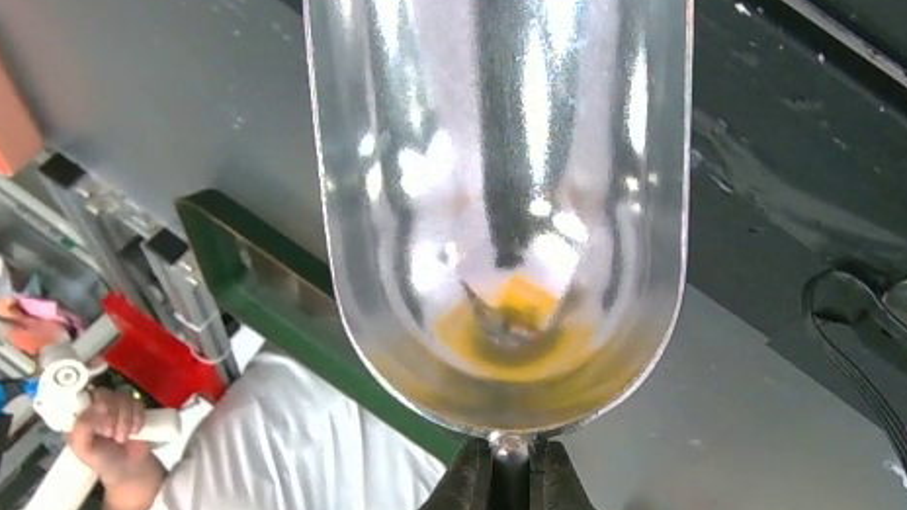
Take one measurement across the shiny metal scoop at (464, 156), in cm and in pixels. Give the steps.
True size ≈ 5.8 cm
Edge pixels: (317, 156), (689, 156)
Size in pixels = 689 - 317 = 372 px
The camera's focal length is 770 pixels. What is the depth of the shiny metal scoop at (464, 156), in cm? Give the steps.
Distance = focal length * true size / size in pixels = 770 * 5.8 / 372 = 12.0 cm
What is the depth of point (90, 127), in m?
0.582
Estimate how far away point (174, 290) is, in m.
0.731
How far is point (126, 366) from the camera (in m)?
0.915
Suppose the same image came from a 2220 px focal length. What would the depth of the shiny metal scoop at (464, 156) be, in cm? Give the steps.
Distance = focal length * true size / size in pixels = 2220 * 5.8 / 372 = 34.6 cm
